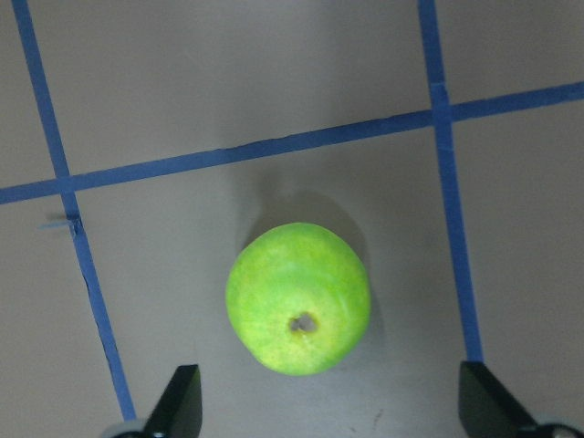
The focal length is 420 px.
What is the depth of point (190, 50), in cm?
24.7
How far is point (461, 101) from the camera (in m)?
0.240
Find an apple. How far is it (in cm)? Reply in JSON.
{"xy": [298, 298], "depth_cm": 20.5}
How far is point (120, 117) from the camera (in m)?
0.257
